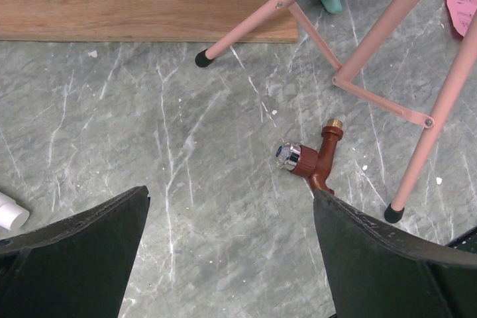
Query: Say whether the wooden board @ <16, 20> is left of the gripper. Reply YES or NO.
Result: YES
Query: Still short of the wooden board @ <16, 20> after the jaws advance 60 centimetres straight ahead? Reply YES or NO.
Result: NO
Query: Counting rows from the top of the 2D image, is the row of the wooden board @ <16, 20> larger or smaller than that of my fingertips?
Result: smaller
